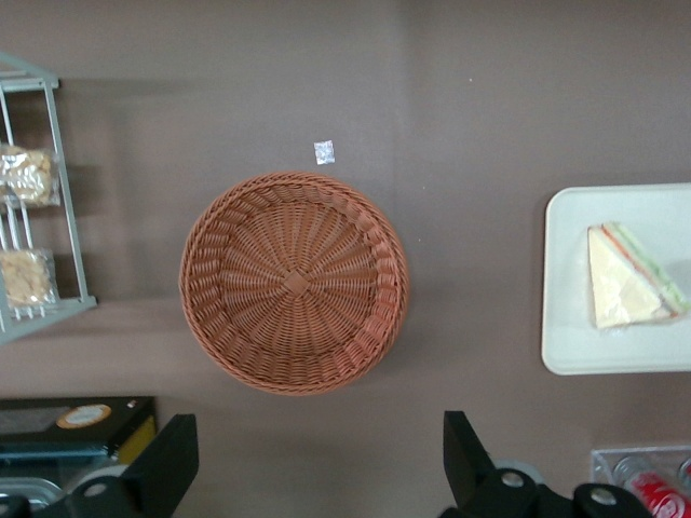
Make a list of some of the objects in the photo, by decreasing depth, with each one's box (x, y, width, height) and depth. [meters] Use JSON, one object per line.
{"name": "red soda bottle", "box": [613, 456, 78, 62], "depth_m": 0.581}
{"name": "brown wicker basket", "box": [180, 172, 229, 223], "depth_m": 0.579}
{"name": "white tray", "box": [542, 183, 149, 191], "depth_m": 0.575}
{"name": "small white tag", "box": [314, 140, 21, 25], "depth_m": 0.570}
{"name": "gray wire rack", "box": [0, 51, 96, 294], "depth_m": 0.547}
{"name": "plastic-wrapped snack", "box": [0, 145, 59, 61], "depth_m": 0.512}
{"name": "black box", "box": [0, 396, 157, 95], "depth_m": 0.500}
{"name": "plastic-wrapped snack", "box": [0, 249, 57, 59], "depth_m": 0.498}

